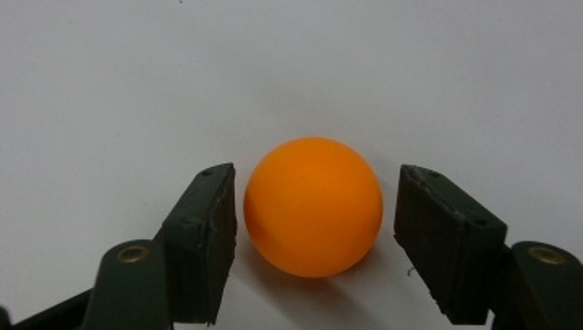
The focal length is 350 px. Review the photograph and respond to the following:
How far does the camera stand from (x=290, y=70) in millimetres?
144

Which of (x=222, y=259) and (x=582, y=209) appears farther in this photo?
(x=582, y=209)

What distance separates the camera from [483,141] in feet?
0.451

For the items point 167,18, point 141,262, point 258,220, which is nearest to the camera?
point 141,262

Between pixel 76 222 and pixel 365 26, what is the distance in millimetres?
137

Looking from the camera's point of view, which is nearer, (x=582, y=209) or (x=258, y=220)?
(x=258, y=220)

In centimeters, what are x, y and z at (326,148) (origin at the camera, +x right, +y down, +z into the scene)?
(0.8, -0.4, 8.5)

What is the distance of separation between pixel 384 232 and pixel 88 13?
5.87 inches

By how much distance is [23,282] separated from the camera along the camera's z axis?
4.21 inches

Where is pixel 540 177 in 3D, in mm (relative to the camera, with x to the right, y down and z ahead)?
(93, 5, 132)

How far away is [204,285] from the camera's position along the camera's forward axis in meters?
0.067

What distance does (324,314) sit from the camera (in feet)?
0.358

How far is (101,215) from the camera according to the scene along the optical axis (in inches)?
4.58

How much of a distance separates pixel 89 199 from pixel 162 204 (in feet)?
0.081

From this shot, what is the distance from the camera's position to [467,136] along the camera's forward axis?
0.452 ft

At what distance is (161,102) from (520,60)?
0.152m

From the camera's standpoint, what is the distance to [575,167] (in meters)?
0.135

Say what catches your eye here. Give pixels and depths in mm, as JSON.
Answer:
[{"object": "ball", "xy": [313, 207], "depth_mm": 78}]
